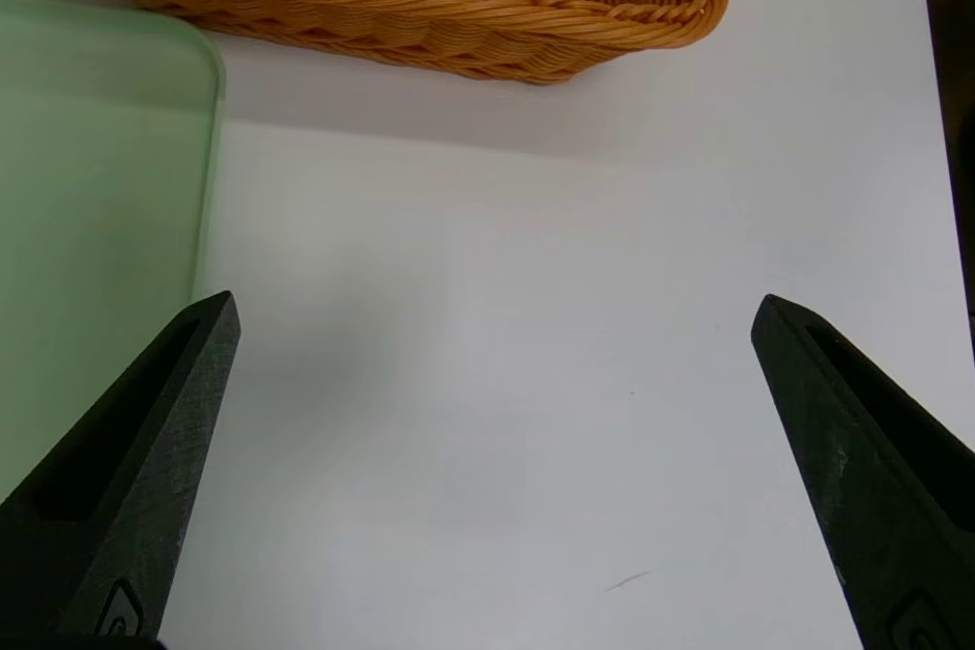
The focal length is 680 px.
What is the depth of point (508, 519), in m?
0.302
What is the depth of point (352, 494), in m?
0.293
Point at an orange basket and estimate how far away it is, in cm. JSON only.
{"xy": [451, 19], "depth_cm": 26.0}
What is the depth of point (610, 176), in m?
0.351
